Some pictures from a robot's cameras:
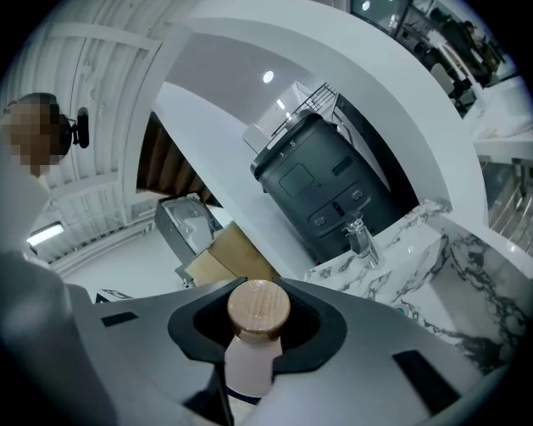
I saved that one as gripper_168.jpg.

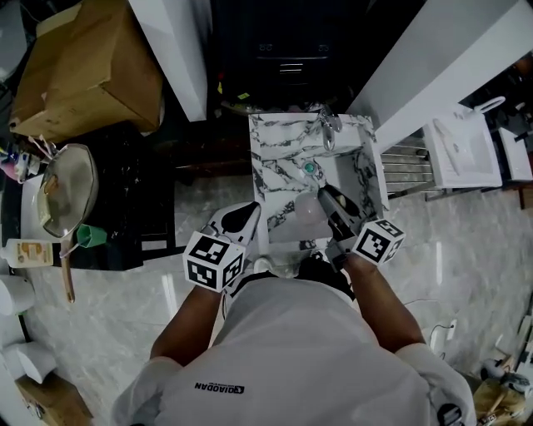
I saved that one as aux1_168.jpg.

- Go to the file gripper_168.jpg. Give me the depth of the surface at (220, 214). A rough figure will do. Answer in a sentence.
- Seen from the camera, the surface at (220, 214) lies at a depth of 2.7 m.
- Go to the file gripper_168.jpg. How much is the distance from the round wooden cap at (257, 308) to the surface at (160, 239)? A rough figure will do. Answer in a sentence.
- The surface at (160, 239) lies at a distance from the round wooden cap at (257, 308) of about 3.6 m.
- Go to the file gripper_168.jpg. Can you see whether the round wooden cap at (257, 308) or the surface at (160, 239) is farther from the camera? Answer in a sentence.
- From the camera's viewpoint, the farther of the round wooden cap at (257, 308) and the surface at (160, 239) is the surface at (160, 239).
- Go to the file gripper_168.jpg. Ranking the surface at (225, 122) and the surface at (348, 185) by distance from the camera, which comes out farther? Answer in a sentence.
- Between the surface at (225, 122) and the surface at (348, 185), the object deeper in the scene is the surface at (225, 122).
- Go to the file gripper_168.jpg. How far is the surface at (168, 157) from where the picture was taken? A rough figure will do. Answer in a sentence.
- The z-distance from the camera to the surface at (168, 157) is 1.5 m.
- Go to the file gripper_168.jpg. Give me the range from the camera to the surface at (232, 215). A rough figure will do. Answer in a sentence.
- The distance between the lens and the surface at (232, 215) is 0.8 m.
